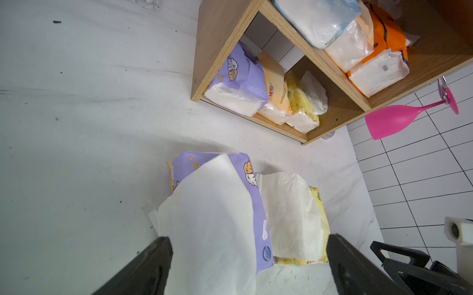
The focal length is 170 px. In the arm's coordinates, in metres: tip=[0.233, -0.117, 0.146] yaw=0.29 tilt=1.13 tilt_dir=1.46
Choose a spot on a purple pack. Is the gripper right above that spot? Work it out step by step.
Purple pack: pixel (188, 162)
Spot straight below the gripper: (166, 244)
Error right in the image ≈ -0.012 m (measured parallel to the ground, though from here the point appears right of the landing spot)
Error up in the image ≈ 0.070 m
Image right, in the arm's axes = (cos(yaw), sin(yaw)) = (cos(0.29), sin(0.29)) = (0.958, 0.286)
Image up, in the arm's axes = (-sin(yaw), cos(yaw)) = (-0.286, 0.958)
Move = error right × image right + error up × image up = -0.012 × (0.958, 0.286) + 0.070 × (-0.286, 0.958) = (-0.032, 0.064) m
Target = tip + move = (0.233, -0.117) + (-0.032, 0.064) = (0.201, -0.053) m
Distance to move = √((-0.032)² + 0.064²) = 0.072 m
Lined up (within 0.02 m)? 0.072 ≥ 0.02, so no
